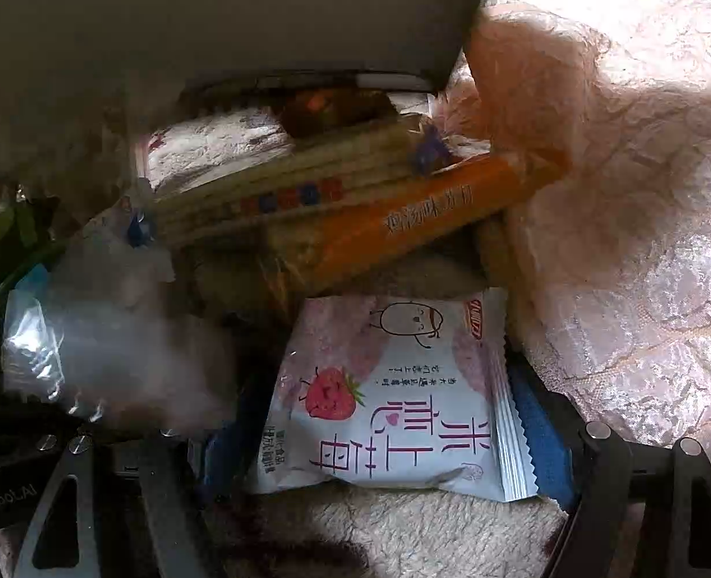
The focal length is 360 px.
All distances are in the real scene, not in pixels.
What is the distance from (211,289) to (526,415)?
0.114 m

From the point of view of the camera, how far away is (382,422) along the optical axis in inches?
3.26

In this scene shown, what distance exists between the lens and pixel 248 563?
0.076 meters

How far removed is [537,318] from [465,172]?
54mm

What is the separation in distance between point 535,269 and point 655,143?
0.237 ft

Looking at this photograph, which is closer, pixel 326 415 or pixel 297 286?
pixel 326 415

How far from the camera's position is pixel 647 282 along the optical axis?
7.1 cm

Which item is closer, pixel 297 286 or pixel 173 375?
pixel 173 375

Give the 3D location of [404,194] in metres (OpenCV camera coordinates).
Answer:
(0.015, -0.029, 0.104)

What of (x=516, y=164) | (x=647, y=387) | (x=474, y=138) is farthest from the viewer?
(x=474, y=138)

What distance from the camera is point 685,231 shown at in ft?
0.218

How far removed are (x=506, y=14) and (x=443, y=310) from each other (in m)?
0.155

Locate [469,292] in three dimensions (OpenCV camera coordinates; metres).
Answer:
(0.039, 0.001, 0.118)

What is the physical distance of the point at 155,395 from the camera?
0.248 feet

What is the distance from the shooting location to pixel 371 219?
0.340 ft

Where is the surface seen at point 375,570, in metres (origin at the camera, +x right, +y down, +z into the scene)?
(0.004, 0.076, 0.074)

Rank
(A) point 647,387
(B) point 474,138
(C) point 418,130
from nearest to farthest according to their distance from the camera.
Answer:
(A) point 647,387
(C) point 418,130
(B) point 474,138

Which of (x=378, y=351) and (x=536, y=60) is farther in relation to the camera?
(x=536, y=60)

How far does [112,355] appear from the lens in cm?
7.1

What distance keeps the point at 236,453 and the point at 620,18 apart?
0.318m

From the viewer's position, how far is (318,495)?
89 mm

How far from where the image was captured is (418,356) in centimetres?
9.1

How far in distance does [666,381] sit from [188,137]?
0.316 meters
